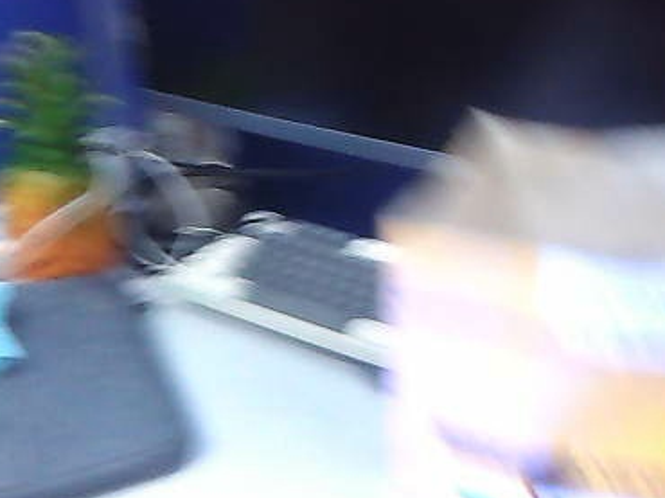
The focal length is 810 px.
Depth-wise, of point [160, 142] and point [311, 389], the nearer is point [311, 389].
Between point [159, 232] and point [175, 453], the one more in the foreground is point [175, 453].
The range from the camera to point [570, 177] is 28.6 centimeters.
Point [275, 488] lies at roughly 53.2 centimeters from the camera.
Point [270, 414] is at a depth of 60.8 centimeters.
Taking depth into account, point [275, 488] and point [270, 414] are 8.4 centimeters apart.
